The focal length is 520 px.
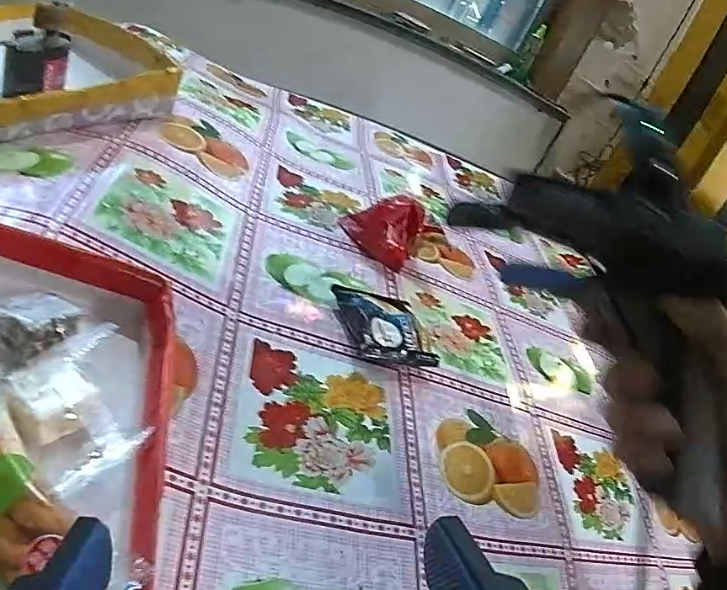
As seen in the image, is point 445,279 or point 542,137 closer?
point 445,279

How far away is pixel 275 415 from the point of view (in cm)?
27.3

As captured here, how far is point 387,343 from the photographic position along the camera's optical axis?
0.335 metres

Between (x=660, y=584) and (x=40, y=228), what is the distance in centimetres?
50.1

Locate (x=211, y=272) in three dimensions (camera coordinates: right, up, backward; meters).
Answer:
(-0.097, 0.016, -0.327)

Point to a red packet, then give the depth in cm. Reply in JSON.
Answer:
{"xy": [386, 227], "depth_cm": 42.4}

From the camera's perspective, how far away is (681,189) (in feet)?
0.728

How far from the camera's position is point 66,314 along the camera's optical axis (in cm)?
19.1

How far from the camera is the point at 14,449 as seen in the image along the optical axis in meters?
0.140

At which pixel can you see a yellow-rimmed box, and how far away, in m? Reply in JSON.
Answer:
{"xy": [75, 107], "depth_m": 0.321}

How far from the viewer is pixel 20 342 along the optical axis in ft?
0.575

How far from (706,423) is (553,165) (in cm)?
150.6

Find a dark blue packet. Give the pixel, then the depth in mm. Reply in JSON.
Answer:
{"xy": [386, 326], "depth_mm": 346}

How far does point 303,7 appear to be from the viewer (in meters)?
1.166

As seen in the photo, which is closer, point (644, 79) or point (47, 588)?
point (47, 588)

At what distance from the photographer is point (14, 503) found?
0.410 ft

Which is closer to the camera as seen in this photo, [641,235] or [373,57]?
[641,235]

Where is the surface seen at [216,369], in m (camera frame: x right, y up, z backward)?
(-0.081, -0.040, -0.274)

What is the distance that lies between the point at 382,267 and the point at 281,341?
5.76 inches

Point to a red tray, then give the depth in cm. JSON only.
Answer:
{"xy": [154, 377], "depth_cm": 21.0}

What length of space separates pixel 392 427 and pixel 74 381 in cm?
19.0
